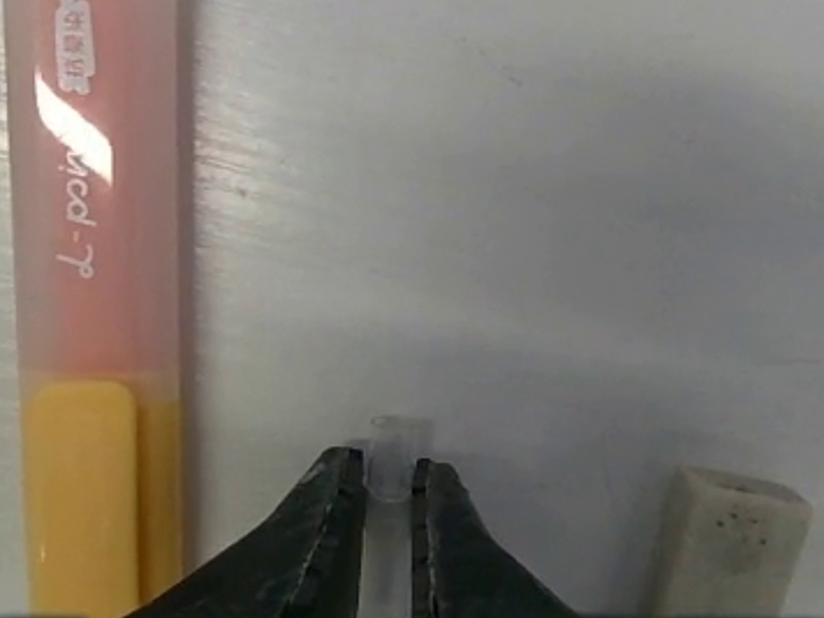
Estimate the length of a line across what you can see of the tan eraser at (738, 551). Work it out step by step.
Physical span ≈ 2.2 cm
Opposite edges: (662, 539), (795, 560)
Span in the image = √((795 - 662)² + (560 - 539)²) = 135 px
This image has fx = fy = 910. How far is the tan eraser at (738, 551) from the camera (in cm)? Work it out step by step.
Distance from the camera = focal length · physical span / span in the image = 910 · 2.2 / 135 = 14.8 cm
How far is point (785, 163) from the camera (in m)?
0.146
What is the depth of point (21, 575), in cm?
15.1
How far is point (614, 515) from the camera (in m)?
0.156
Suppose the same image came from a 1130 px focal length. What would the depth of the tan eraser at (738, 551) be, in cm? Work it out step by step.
Distance from the camera = focal length · physical span / span in the image = 1130 · 2.2 / 135 = 18.4 cm
